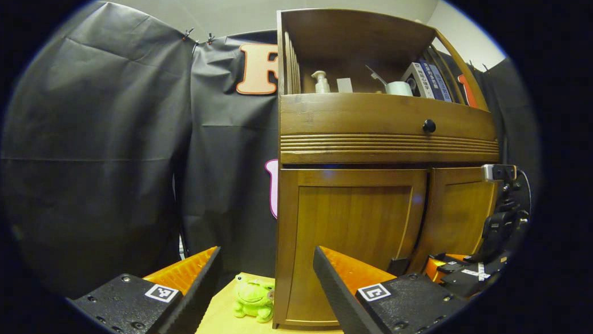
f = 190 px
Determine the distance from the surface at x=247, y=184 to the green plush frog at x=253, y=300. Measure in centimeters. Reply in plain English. Just about 44.7 centimeters.
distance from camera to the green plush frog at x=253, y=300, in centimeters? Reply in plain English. Around 37.3 centimeters.
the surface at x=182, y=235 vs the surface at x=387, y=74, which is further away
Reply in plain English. That's the surface at x=387, y=74.
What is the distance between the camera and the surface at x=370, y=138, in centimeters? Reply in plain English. The camera is 28.6 centimeters from the surface at x=370, y=138.
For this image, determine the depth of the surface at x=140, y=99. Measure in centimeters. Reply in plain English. Maybe 34.9 centimeters.
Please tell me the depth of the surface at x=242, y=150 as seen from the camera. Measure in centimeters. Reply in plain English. 62.4 centimeters.
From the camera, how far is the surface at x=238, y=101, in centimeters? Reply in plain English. Looks like 64.3 centimeters.
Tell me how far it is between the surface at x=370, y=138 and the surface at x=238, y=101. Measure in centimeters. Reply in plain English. Around 54.9 centimeters, point to point.
